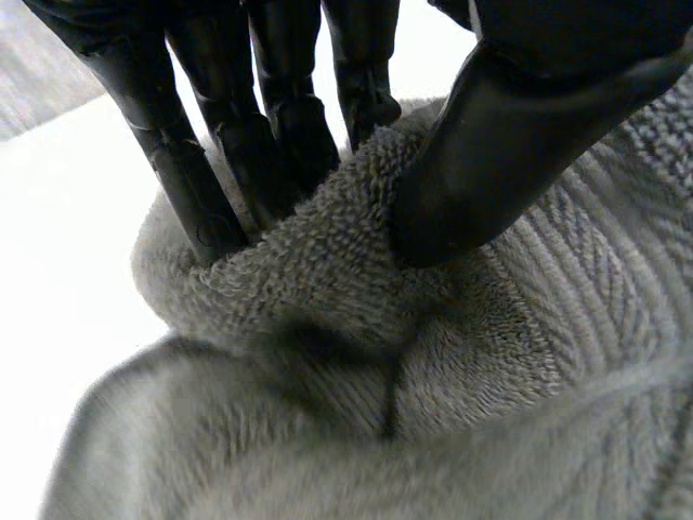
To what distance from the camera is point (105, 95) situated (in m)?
0.68

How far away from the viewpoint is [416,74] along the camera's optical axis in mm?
416

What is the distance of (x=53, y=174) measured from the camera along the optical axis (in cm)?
47.6

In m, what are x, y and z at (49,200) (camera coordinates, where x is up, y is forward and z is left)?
(0.063, 0.424, 0.300)

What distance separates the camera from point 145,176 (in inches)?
16.50

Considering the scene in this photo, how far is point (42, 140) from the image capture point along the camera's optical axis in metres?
0.60

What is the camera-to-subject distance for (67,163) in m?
0.49

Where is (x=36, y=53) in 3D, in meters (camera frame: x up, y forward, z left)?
(0.299, 0.600, 0.443)

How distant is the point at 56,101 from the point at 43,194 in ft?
0.94

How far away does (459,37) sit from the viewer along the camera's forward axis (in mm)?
473

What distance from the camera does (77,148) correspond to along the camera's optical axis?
0.52 metres

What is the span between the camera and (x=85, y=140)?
1.781ft

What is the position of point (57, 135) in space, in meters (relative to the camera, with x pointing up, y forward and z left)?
(0.182, 0.599, 0.412)
